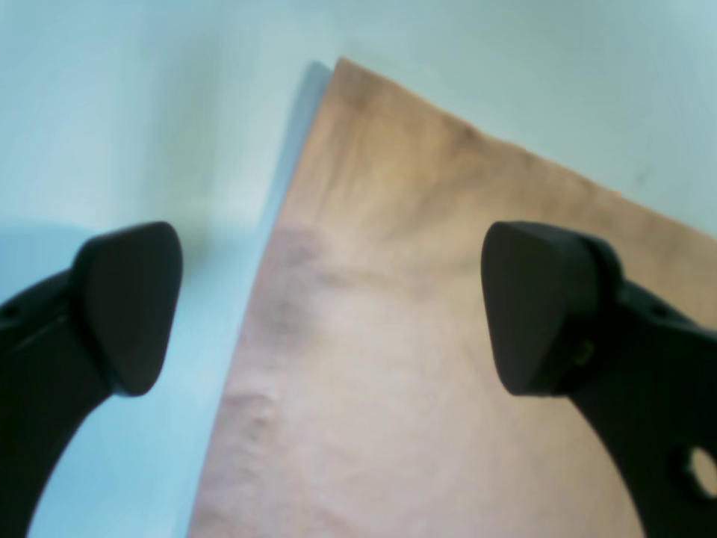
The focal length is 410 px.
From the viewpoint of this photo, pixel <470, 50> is 190 mm away.
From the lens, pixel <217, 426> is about 136 mm away.
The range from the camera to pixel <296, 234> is 154 mm.
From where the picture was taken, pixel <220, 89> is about 155 mm away.
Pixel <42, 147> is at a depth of 135 mm.
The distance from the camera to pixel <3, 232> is 127 mm.
